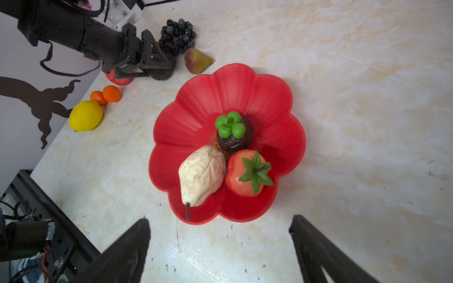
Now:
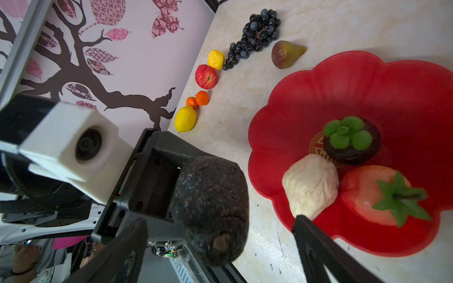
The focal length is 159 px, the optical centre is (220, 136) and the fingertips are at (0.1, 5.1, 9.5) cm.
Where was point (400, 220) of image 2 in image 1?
[255, 189]
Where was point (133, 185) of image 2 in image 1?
out of view
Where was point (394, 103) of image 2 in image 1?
[263, 106]
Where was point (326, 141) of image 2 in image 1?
[217, 133]
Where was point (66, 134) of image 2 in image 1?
out of view
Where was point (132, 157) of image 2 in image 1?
out of view
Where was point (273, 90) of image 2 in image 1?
[181, 89]
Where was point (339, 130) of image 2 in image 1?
[224, 122]
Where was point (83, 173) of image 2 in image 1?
out of view
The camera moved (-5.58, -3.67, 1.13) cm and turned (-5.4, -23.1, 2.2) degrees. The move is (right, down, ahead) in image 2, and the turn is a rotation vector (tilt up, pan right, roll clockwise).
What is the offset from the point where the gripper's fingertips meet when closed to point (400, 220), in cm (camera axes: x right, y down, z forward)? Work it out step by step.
In image 1: (255, 189)
Lens distortion: small
Without the rotation = (255, 189) rotated by (5.4, 23.1, -2.2) degrees = (333, 178)
Parallax in x = 333 - 400 = -67 px
Pixels from centre = 333 - 220 = 113 px
Depth = (focal length * move right - pixels from centre * move ahead) / parallax = (159 * (-5.58) - 113 * 1.13) / (-67) = (-887.22 - 127.69) / (-67) = -1014.91 / (-67) = 15.1 cm
Right of the camera: about 17.1 cm
Down from the camera: about 7.5 cm
From the fingertips = (right, down, depth) - fingertips = (17.1, 7.5, 15.1) - (0.1, 5.1, 9.5) = (17.0, 2.4, 5.6) cm
Would closing now pinch that exact spot? no
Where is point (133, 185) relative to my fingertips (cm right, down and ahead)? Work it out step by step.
In image 1: out of view, so can't triangulate
Depth: about 13.5 cm
Right of the camera: about -7.4 cm
Down from the camera: about 3.9 cm
From the fingertips = (right, down, depth) - fingertips = (-7.4, 3.9, 13.5) - (0.1, 5.1, 9.5) = (-7.5, -1.2, 4.0) cm
Would closing now pinch that exact spot? no
